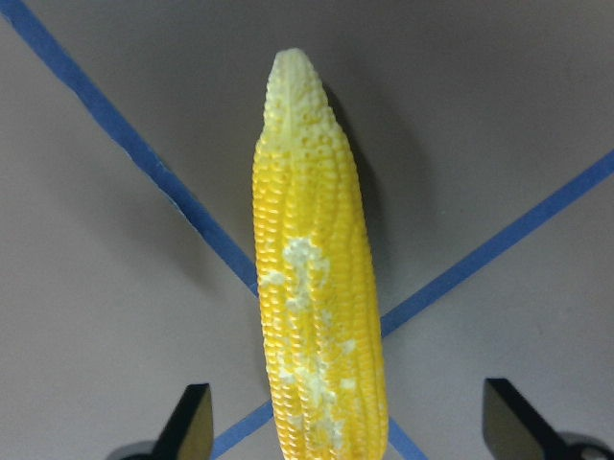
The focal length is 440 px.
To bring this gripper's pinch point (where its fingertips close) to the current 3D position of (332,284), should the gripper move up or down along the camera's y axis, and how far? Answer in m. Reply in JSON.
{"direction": "up", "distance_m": 0.037}

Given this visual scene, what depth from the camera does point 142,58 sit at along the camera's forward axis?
18.3 cm

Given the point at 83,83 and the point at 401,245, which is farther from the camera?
the point at 401,245

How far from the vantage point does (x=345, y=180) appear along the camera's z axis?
17.0 centimetres

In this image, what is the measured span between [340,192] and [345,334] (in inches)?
2.18

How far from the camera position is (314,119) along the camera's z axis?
16.6 cm

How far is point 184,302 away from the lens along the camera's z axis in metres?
0.213

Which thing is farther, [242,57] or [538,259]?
[538,259]

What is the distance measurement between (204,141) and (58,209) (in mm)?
73

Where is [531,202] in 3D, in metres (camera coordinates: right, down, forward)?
(0.104, -0.014, 0.209)

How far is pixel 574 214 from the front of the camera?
8.33 inches

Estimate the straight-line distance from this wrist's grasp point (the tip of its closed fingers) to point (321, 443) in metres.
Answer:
0.037

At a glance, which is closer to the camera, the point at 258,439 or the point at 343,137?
the point at 343,137

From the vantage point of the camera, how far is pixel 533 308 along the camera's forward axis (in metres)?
0.224

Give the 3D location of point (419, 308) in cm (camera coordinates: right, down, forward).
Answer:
(5.5, 3.8, 22.1)

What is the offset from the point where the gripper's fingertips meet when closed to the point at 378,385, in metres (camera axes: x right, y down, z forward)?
(0.016, 0.006, 0.022)

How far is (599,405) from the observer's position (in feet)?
0.795

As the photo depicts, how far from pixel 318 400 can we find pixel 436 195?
0.105 meters

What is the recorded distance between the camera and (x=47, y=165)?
0.192 m

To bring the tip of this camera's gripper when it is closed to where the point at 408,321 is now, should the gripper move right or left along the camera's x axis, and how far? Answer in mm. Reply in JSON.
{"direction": "right", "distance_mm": 37}

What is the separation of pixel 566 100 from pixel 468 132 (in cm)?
4.5

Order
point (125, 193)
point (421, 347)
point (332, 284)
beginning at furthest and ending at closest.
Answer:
point (421, 347) → point (125, 193) → point (332, 284)

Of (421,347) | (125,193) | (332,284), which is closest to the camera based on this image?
(332,284)

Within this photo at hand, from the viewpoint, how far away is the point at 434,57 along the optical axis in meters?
0.189

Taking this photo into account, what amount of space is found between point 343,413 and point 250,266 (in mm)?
77

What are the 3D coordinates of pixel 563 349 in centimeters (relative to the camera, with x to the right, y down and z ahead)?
(13.2, 6.1, 23.1)

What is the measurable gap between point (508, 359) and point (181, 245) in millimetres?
176
